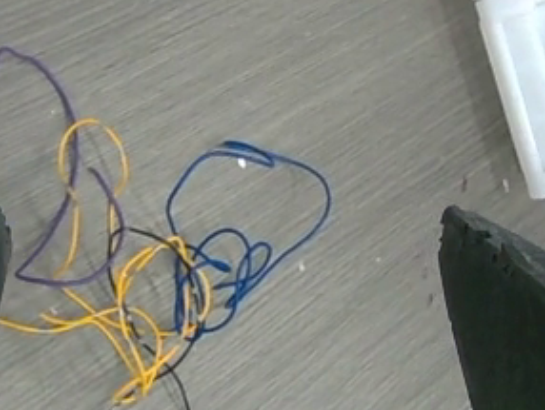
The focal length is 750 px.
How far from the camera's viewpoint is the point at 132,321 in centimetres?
33.6

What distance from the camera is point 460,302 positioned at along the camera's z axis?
13.9 cm

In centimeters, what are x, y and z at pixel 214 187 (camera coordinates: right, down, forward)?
(-2.8, -0.9, 36.0)

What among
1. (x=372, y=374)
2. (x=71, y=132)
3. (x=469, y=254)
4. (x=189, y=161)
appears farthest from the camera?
(x=372, y=374)

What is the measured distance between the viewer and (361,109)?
41.0cm

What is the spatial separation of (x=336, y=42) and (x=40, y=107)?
6.56 inches

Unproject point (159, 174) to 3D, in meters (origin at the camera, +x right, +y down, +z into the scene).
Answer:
(-0.053, -0.014, 0.345)

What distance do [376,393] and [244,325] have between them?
0.087 metres

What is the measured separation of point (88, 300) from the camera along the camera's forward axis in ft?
1.068

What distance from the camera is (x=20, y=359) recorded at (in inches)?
12.16

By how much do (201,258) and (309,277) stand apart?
6.2 cm

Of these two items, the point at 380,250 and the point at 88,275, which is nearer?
the point at 88,275

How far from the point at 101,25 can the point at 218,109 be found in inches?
2.71

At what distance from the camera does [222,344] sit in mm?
358

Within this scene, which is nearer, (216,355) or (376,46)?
(216,355)

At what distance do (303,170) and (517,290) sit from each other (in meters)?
0.278

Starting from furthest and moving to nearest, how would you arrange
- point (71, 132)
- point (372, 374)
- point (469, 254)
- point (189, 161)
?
point (372, 374) → point (189, 161) → point (71, 132) → point (469, 254)

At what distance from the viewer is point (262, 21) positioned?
379 mm

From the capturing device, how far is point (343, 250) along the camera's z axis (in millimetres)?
398

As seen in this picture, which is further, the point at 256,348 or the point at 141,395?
the point at 256,348

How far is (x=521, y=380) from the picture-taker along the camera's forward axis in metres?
0.113

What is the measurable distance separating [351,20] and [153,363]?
210 mm

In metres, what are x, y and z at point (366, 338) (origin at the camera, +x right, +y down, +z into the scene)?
(0.049, 0.069, 0.403)
